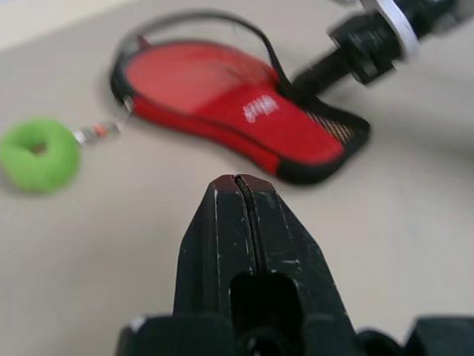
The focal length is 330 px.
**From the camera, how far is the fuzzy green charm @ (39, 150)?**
It's roughly 25.4 cm from the lens.

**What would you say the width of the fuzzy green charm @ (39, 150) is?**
Close to 5.5 cm.

